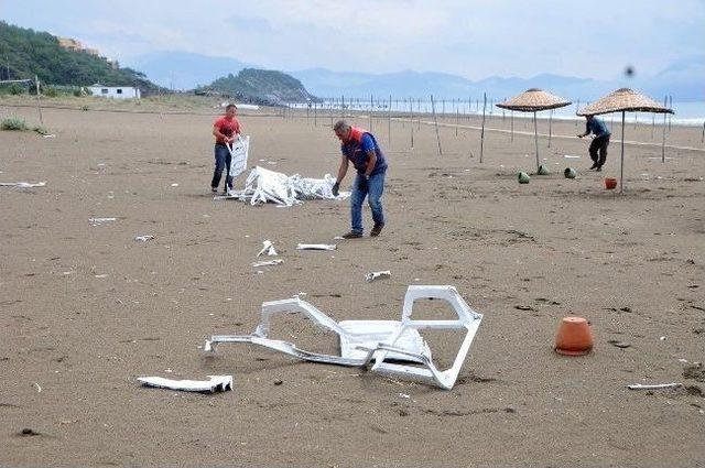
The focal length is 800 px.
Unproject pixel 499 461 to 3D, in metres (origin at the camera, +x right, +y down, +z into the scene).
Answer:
(0.74, 1.14, 3.98)

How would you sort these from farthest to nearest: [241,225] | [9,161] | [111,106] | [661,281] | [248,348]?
[111,106] → [9,161] → [241,225] → [661,281] → [248,348]

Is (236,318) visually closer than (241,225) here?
Yes

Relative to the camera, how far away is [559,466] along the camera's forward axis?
12.9ft

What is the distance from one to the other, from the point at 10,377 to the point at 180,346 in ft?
3.87

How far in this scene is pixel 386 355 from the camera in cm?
523

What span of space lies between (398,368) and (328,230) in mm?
6250

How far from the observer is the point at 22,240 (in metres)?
10.1

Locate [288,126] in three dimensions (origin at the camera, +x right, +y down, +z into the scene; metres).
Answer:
(-3.94, -6.60, 48.62)

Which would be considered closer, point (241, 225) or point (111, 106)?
point (241, 225)

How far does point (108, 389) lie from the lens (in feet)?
16.0

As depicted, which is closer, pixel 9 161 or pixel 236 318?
pixel 236 318

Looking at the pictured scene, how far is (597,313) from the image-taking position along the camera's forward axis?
6.74 meters

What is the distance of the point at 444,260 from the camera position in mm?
9086

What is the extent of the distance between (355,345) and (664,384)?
6.64 feet

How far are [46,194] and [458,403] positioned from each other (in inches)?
458

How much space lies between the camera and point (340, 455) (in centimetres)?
401

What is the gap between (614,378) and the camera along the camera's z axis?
5.14 meters

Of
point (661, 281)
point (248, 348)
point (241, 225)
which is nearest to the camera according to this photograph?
point (248, 348)

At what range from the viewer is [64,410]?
4.54 meters

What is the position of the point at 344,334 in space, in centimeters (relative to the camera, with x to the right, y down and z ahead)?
(-6, 70, 557)

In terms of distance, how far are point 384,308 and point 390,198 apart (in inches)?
323

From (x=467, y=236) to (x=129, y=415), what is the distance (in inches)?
275
